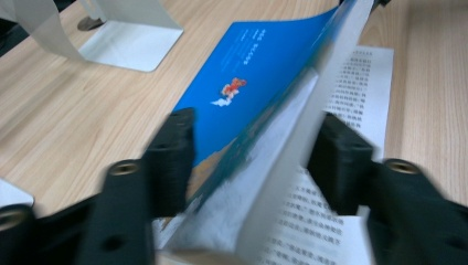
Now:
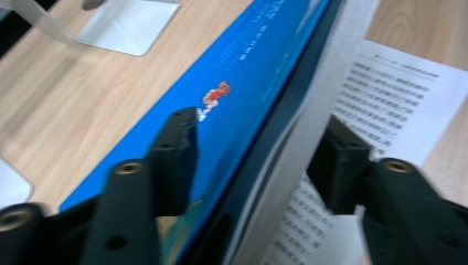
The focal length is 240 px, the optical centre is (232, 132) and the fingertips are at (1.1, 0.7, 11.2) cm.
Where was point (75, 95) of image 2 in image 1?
[79, 106]
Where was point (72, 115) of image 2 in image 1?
[77, 125]
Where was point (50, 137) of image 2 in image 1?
[52, 147]
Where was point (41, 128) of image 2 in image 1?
[39, 139]
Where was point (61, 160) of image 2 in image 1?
[67, 169]
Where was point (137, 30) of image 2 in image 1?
[141, 50]
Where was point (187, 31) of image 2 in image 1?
[193, 53]
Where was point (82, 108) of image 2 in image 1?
[88, 118]
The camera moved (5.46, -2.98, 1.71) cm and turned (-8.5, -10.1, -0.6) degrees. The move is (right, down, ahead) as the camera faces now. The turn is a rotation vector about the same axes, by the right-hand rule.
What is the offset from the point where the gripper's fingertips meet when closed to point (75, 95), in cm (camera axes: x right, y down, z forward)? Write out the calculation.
In image 1: (79, 106)
Lens distortion: small
Without the rotation = (79, 106) rotated by (8.5, 10.1, 0.6) degrees = (130, 72)
Parallax in x = 130 - 75 = 55 px
Pixels from centre = 130 - 232 = -102 px
Depth = (focal length × move right - pixels from centre × move ahead) / parallax = (240 × 5.46 - (-102) × 1.71) / 55 = (1310.4 - (-174.42)) / 55 = 1484.82 / 55 = 27.0 cm
Right of the camera ≈ -17.9 cm
Down from the camera ≈ -4.1 cm
From the fingertips = (right, down, depth) - fingertips = (-17.9, -4.1, 27.0) - (1.1, 0.7, 11.2) = (-19.0, -4.8, 15.8) cm
If I closed now, would that point be between the fingertips? no
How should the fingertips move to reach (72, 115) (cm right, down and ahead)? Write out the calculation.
In image 1: (77, 125)
Lens distortion: small
Without the rotation = (77, 125) rotated by (8.5, 10.1, 0.6) degrees = (130, 90)
Parallax in x = 130 - 72 = 58 px
Pixels from centre = 130 - 232 = -102 px
Depth = (focal length × move right - pixels from centre × move ahead) / parallax = (240 × 5.46 - (-102) × 1.71) / 58 = (1310.4 - (-174.42)) / 58 = 1484.82 / 58 = 25.6 cm
Right of the camera ≈ -17.4 cm
Down from the camera ≈ -1.8 cm
From the fingertips = (right, down, depth) - fingertips = (-17.4, -1.8, 25.6) - (1.1, 0.7, 11.2) = (-18.5, -2.5, 14.4) cm
If I closed now, would that point be between the fingertips? no
